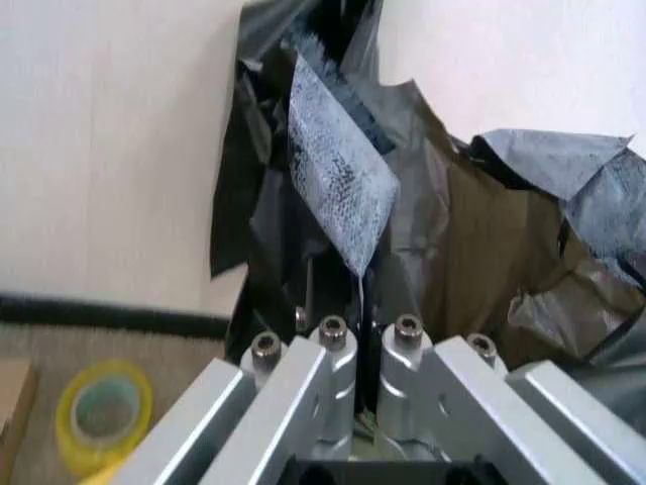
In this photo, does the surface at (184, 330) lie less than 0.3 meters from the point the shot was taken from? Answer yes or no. no
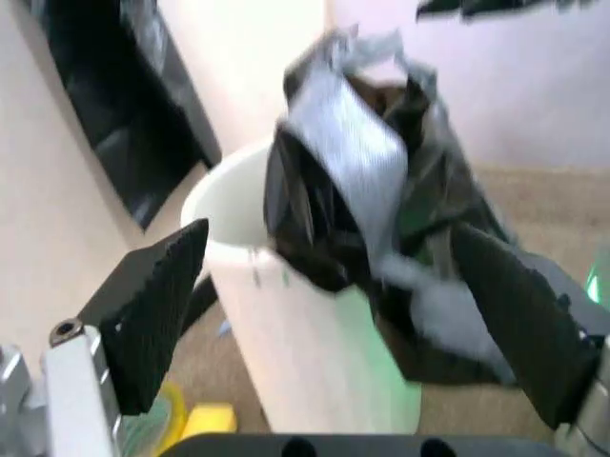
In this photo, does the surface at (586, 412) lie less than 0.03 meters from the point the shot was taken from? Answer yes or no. no
